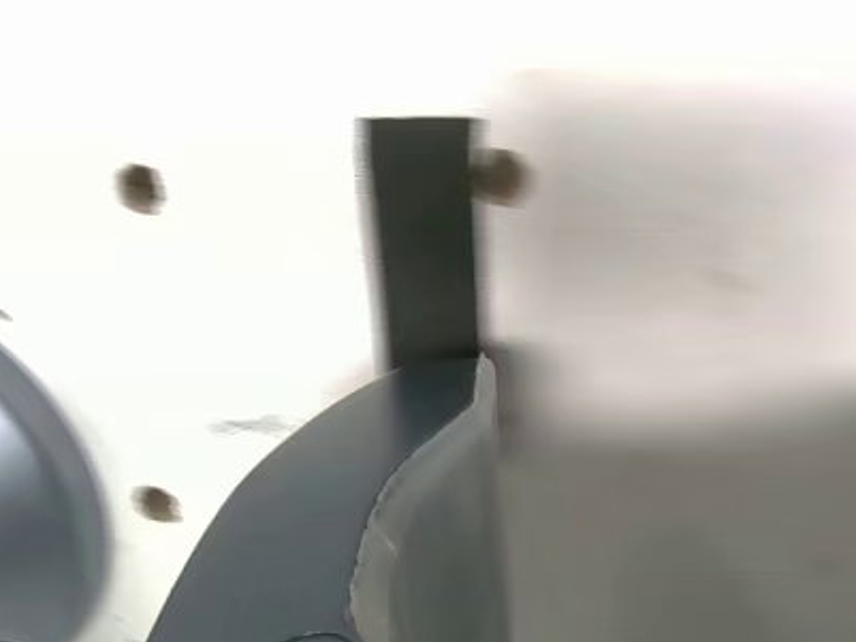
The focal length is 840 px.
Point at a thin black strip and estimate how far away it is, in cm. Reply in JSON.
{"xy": [425, 237], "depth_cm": 14.4}
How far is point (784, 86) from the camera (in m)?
0.13
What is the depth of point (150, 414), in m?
0.17
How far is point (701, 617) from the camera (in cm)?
17.8
